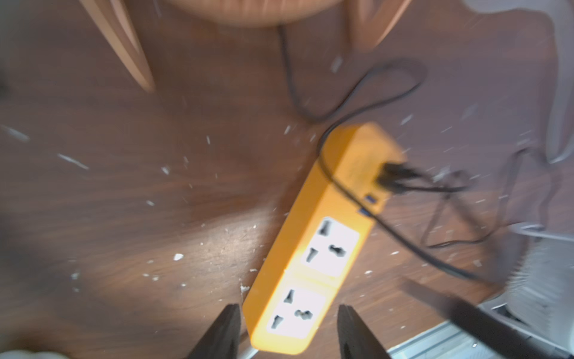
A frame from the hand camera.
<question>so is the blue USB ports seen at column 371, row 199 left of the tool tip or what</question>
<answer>no</answer>
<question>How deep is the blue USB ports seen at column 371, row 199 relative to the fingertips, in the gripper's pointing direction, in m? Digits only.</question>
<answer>0.067</answer>
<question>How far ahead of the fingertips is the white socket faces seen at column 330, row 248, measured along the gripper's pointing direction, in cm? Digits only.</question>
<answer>5.0</answer>
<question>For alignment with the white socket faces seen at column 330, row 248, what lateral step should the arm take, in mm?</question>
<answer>right: 32</answer>
